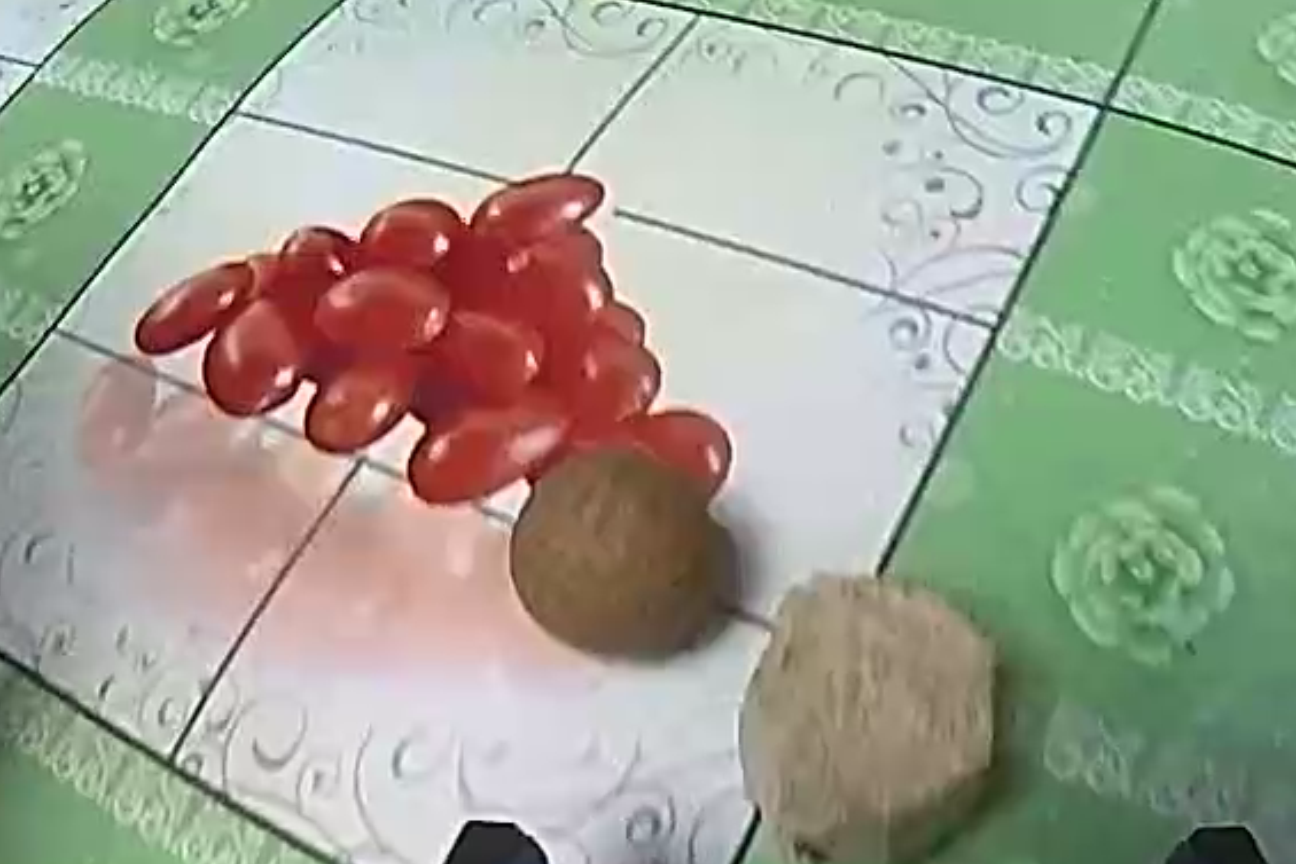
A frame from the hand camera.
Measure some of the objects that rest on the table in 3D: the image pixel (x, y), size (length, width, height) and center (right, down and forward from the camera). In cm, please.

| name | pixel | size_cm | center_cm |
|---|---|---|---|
| brown round fruit | [615, 551] | [2.2, 1.8, 2.0] | [-0.2, 1.6, 15.3] |

